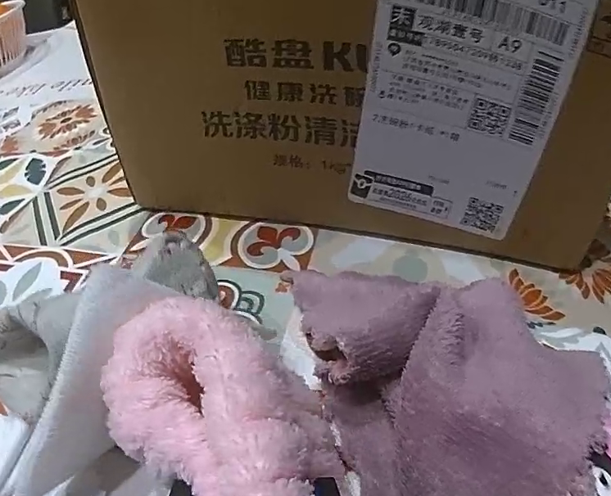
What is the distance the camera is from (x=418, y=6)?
0.523 ft

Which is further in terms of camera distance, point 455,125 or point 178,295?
point 455,125

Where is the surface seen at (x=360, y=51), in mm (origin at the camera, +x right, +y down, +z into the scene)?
(21, -73, 176)

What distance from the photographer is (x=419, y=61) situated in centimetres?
17.4

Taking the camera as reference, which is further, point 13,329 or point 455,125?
point 455,125

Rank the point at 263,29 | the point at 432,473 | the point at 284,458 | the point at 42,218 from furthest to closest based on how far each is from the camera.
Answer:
the point at 42,218 → the point at 263,29 → the point at 432,473 → the point at 284,458

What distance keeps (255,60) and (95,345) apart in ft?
0.413

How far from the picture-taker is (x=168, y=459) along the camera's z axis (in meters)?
0.101

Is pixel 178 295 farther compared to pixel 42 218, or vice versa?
pixel 42 218

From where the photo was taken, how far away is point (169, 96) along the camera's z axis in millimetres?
206

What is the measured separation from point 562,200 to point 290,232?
0.413 ft

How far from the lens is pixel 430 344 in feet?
0.489

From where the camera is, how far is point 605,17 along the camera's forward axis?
14.0 cm

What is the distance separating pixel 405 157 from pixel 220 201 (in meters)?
0.092

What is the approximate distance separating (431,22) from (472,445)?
5.40 inches

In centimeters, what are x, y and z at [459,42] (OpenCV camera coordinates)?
(5.5, -7.5, 16.5)

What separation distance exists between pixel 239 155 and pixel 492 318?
0.127m

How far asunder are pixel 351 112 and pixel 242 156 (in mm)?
54

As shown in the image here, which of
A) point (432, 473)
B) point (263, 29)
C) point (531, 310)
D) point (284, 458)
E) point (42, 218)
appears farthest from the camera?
point (42, 218)

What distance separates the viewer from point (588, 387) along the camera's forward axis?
13.5 cm

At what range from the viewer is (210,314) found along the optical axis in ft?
0.383

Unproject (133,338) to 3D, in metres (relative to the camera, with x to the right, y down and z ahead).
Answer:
(-0.041, 0.021, 0.114)

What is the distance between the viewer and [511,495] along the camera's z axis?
10.9 cm
